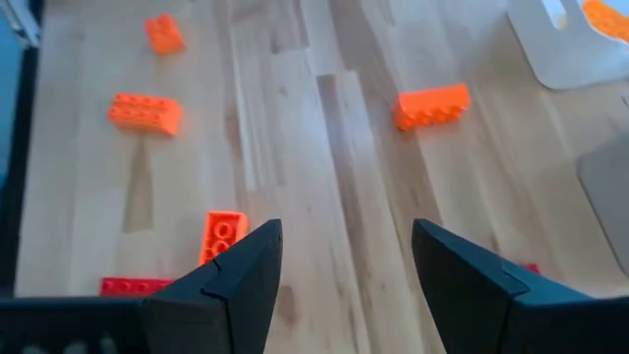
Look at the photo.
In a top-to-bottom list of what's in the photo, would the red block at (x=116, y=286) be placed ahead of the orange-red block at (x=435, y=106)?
no
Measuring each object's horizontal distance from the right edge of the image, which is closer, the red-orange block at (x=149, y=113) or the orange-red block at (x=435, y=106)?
the orange-red block
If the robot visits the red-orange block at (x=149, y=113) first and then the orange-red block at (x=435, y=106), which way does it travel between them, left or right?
right
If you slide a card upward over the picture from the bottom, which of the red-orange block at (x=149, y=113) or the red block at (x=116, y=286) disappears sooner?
the red block
